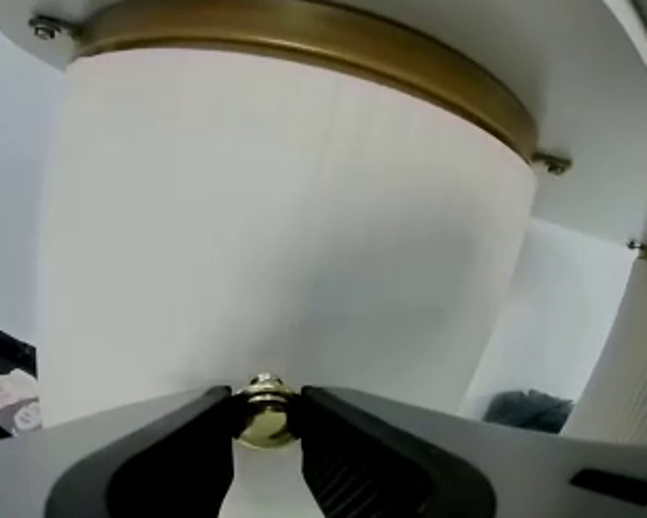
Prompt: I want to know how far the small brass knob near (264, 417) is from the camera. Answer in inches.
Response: ~4.0 in

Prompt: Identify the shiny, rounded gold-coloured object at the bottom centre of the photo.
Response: It looks like a small brass knob or finial.

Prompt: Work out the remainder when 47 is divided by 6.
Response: The remainder is 5

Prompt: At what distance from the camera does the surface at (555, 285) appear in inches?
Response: ~29.1 in

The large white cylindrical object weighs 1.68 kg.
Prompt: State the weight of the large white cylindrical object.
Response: The large white cylindrical object weighs 1.68 kg.

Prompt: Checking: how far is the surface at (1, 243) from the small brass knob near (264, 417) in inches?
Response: ~37.5 in

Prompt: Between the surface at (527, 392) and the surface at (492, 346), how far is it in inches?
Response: ~8.0 in

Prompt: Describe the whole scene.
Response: A black two-fingered gripper is closed around a small shiny brass-coloured piece at the bottom of the view. Behind it is a large white cylindrical form, like a lampshade or light fixture, with a gold-coloured band around its top. Part of a similar white form is at the right edge, and some dark, fabric-like items are in the background.

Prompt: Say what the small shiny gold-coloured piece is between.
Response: The two black gripper fingers

